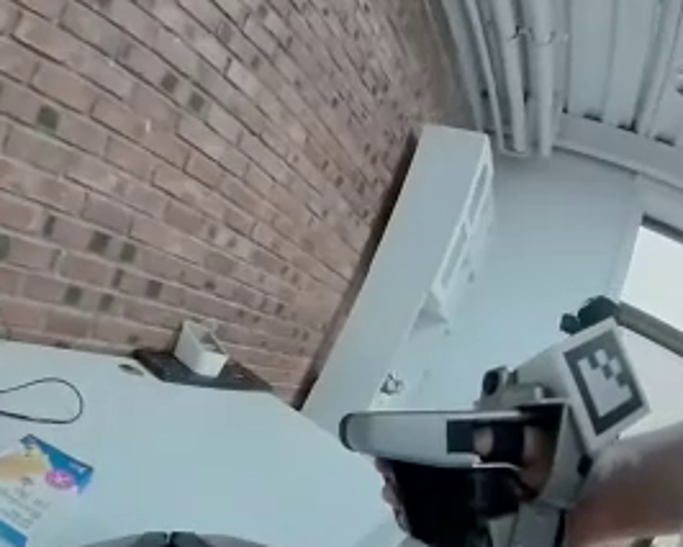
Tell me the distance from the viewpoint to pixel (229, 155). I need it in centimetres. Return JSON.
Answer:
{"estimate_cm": 90.5}
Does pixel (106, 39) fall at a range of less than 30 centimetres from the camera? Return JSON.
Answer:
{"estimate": false}
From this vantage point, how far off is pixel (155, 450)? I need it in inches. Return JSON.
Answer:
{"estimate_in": 17.8}
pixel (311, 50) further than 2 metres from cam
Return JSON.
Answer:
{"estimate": false}
